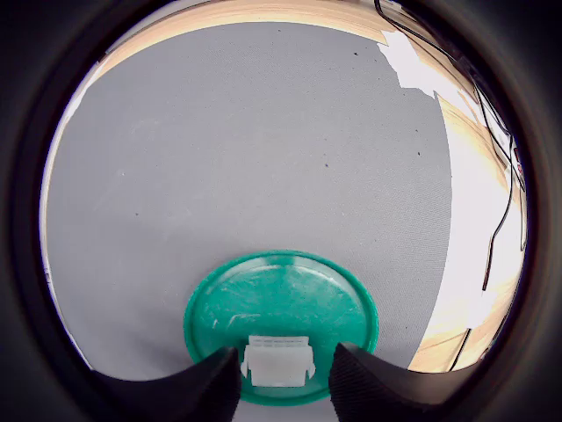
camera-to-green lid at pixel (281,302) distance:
9.3 centimeters.
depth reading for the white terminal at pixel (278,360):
7.8 centimeters.
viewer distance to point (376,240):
9.8 centimeters.
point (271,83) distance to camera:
10.1 centimeters.
